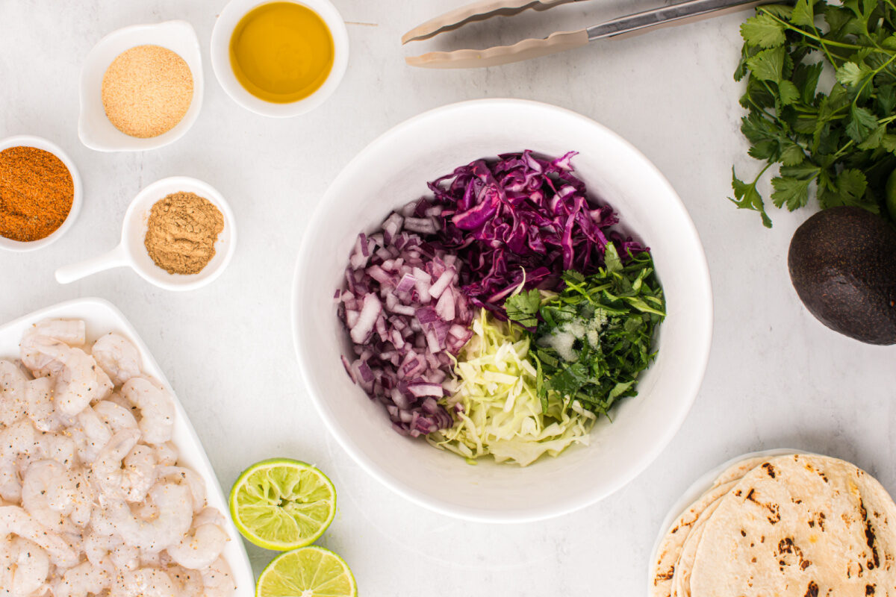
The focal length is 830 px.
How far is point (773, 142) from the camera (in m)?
0.439
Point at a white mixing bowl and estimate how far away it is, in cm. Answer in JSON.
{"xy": [408, 182], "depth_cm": 40.8}
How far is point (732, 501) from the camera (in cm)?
43.3
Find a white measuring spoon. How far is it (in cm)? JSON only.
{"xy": [138, 233], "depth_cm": 44.9}
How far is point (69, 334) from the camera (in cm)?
44.7
